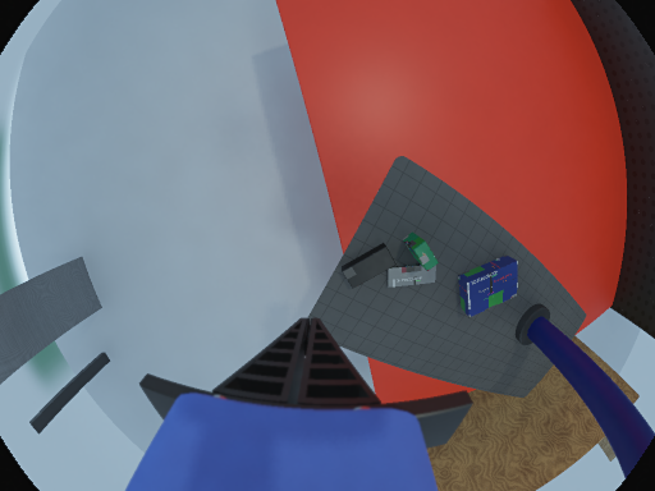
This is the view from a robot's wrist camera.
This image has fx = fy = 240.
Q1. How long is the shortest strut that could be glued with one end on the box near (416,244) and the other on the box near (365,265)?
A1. Approx. 1.0 inches

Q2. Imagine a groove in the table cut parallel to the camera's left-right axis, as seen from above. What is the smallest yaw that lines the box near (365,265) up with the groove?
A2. Approx. 32 degrees

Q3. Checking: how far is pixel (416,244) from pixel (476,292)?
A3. Approx. 5.3 inches

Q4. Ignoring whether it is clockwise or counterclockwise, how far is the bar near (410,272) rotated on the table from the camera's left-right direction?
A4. Approx. 5 degrees

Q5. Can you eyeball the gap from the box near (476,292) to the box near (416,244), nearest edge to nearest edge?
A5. Approx. 2.8 inches

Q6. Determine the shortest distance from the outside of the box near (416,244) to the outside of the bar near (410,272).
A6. Approx. 0.3 inches

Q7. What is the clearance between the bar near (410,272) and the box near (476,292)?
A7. Approx. 1.6 inches

